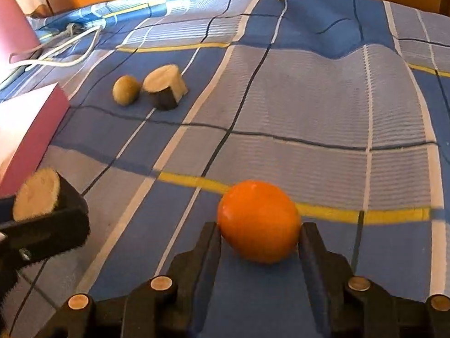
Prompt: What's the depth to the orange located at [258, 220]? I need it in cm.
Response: 10.5 centimeters, roughly.

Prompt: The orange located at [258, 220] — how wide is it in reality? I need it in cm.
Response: Roughly 3.6 centimeters.

